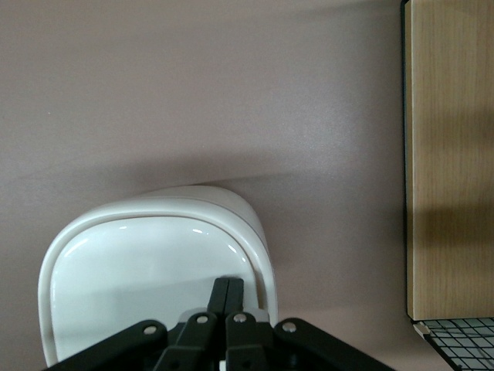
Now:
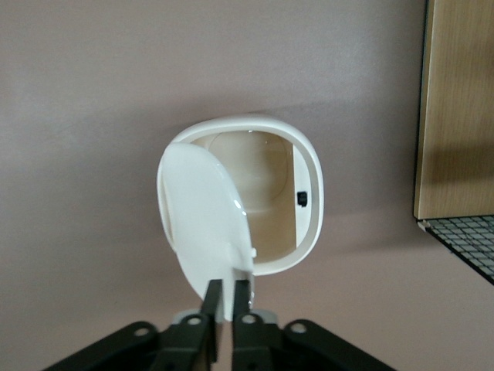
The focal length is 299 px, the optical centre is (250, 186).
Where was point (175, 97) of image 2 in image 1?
[116, 163]
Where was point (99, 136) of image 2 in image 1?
[21, 205]
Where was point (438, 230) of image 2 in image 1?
[441, 340]
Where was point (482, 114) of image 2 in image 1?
[478, 192]
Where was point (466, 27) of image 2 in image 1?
[449, 95]
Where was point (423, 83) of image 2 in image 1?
[407, 154]
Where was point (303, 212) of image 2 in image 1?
hidden
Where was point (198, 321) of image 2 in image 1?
on the gripper
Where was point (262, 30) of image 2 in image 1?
[219, 91]
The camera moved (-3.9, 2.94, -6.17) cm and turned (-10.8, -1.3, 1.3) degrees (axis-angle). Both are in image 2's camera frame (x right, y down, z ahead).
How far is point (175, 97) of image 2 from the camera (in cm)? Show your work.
Match in image 1: (116, 163)
Lens distortion: small
With the camera's turn undone = (116, 163) rotated by (10.8, 1.3, -1.3) degrees = (119, 108)
Disparity in x = 119 - 175 = -56 px
Pixels from centre = 119 - 250 = -131 px
Depth = (focal length × move right - pixels from centre × move ahead) / disparity = (299 × (-3.9) - (-131) × (-6.17)) / (-56) = (-1166.1 - 808.27) / (-56) = -1974.37 / (-56) = 35.3 cm
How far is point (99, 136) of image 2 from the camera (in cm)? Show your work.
Match in image 1: (21, 205)
Lens distortion: small
With the camera's turn undone = (21, 205) rotated by (10.8, 1.3, -1.3) degrees = (31, 154)
Disparity in x = 31 - 99 = -68 px
Pixels from centre = 31 - 250 = -219 px
Depth = (focal length × move right - pixels from centre × move ahead) / disparity = (299 × (-3.9) - (-219) × (-6.17)) / (-68) = (-1166.1 - 1351.23) / (-68) = -2517.33 / (-68) = 37.0 cm
